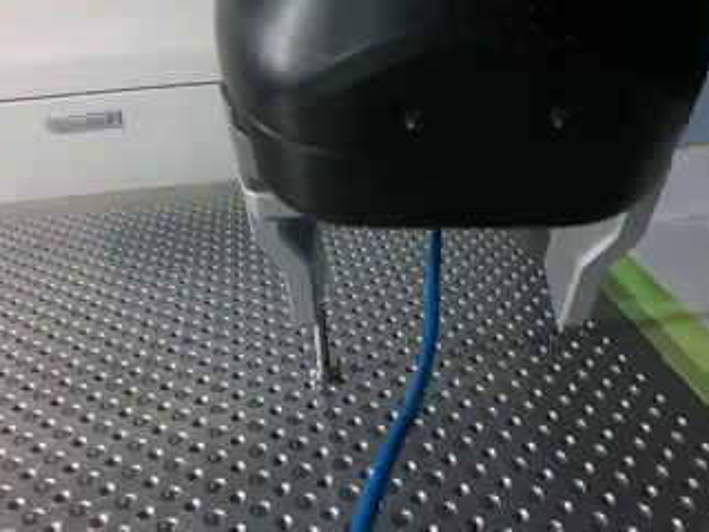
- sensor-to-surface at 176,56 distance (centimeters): 130.0
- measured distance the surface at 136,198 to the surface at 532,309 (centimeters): 44.6
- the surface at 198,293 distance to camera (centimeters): 50.0
